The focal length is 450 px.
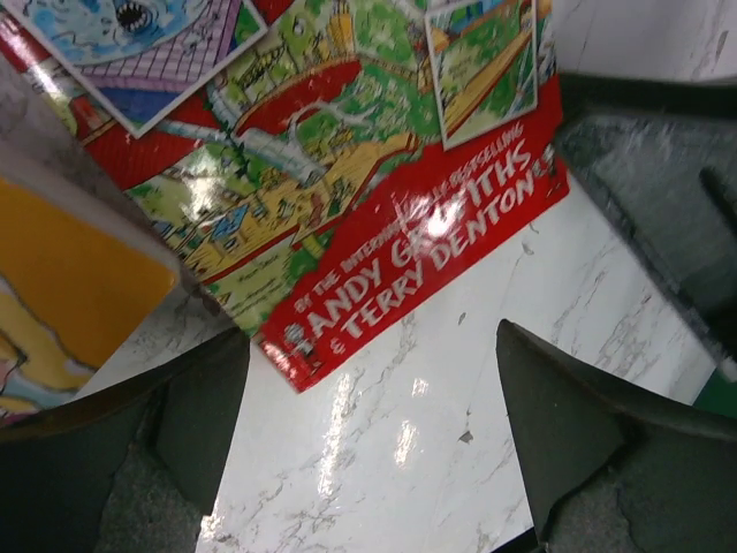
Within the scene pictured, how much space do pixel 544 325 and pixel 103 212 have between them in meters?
0.225

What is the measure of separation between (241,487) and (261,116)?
0.147 meters

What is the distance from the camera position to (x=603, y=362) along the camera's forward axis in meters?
0.327

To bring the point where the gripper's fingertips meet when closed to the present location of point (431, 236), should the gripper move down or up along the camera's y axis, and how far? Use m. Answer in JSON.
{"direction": "up", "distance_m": 0.033}

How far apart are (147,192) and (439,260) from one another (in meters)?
0.095

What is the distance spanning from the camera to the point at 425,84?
0.128m

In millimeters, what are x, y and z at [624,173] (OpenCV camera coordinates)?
(62, -26, 110)

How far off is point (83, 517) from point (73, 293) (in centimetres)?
5.0

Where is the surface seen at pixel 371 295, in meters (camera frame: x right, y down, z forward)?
(-0.001, 0.006, 0.152)

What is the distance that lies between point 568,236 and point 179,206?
193 mm

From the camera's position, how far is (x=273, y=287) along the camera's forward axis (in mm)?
132

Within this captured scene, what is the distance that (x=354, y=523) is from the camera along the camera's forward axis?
0.785 feet

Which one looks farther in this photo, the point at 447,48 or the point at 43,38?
the point at 447,48

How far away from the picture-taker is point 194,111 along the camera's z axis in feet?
0.337

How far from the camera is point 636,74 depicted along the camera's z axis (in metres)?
0.207

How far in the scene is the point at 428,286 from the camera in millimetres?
164

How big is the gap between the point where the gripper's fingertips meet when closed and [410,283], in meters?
0.024

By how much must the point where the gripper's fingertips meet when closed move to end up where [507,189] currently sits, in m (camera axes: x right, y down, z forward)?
(0.049, -0.050, 0.012)

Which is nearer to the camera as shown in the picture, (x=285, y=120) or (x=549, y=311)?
(x=285, y=120)

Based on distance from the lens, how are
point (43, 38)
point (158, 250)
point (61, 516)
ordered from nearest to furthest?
1. point (61, 516)
2. point (43, 38)
3. point (158, 250)

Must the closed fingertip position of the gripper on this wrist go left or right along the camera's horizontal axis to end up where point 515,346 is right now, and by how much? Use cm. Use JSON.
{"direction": "right", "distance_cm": 4.1}

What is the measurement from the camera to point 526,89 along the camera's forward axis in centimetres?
14.6

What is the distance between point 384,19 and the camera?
0.114 m

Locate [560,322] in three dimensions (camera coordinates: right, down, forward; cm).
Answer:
(11.0, 2.6, 26.6)

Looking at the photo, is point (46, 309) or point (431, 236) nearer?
point (46, 309)

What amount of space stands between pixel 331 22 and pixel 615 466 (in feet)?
0.365

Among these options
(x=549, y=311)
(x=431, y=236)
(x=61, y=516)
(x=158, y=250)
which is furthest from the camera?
(x=549, y=311)
